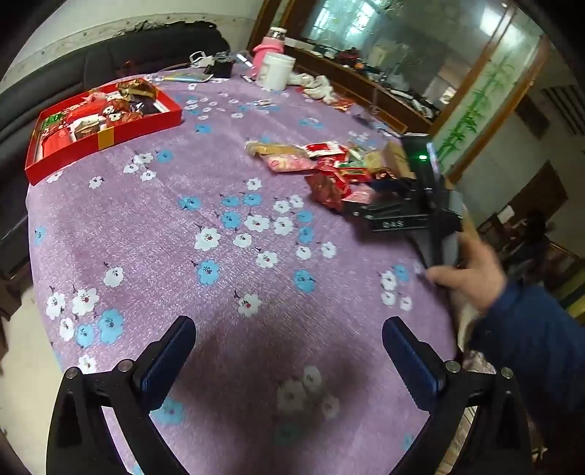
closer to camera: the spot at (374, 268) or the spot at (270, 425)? the spot at (270, 425)
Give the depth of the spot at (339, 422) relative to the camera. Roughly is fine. approx. 14 cm
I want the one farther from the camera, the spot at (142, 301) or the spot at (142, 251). the spot at (142, 251)
